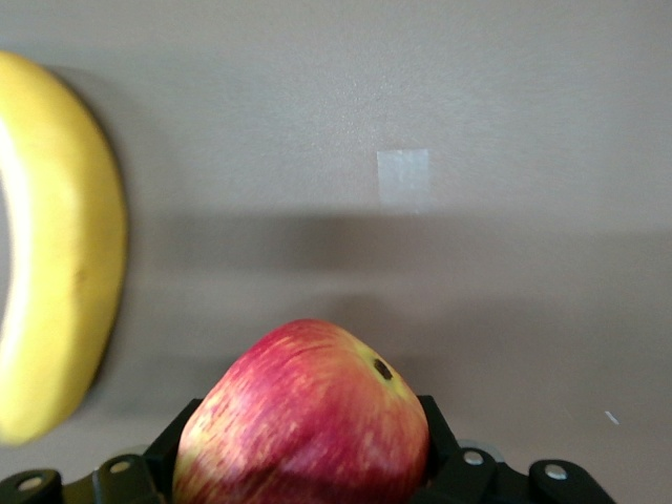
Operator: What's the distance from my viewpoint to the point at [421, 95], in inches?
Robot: Depth: 7.0 in.
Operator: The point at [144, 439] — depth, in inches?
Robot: About 8.5 in.
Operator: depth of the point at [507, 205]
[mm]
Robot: 185 mm, roughly.
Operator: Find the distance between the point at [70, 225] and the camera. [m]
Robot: 0.170 m or so.
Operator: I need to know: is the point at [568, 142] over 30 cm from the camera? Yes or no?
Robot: no
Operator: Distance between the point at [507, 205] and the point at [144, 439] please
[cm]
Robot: Around 22.1 cm.
